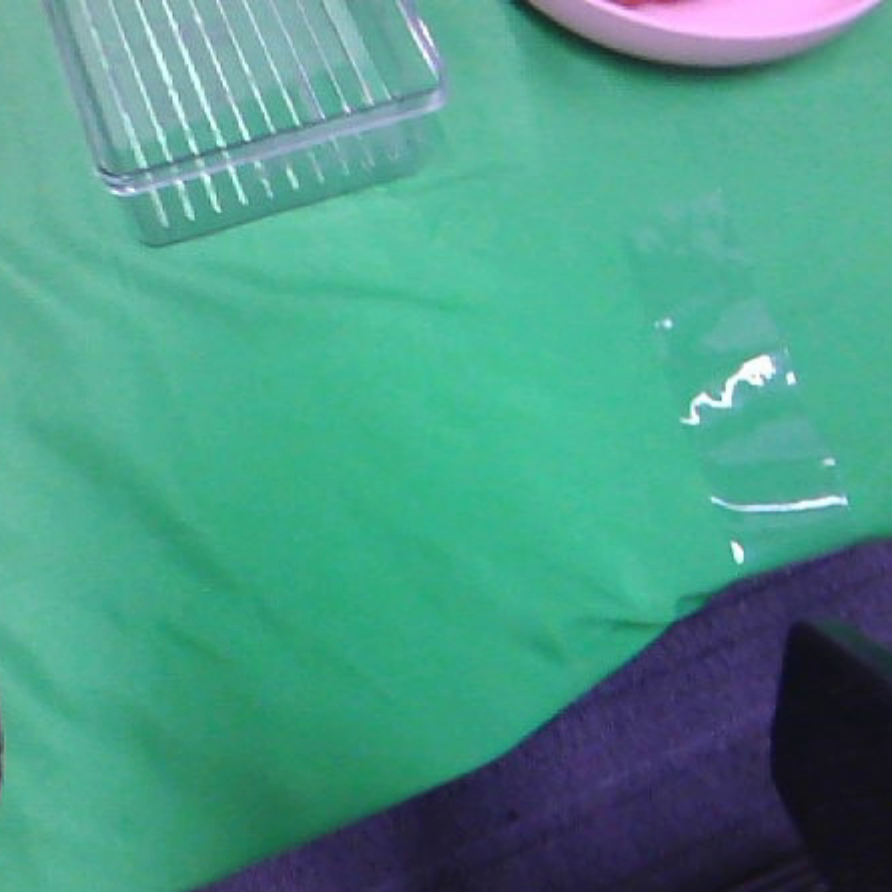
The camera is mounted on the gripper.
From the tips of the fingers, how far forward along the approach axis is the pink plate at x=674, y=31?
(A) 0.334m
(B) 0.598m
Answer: (A)
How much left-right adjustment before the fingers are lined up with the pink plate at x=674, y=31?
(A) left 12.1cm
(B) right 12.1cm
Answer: (B)
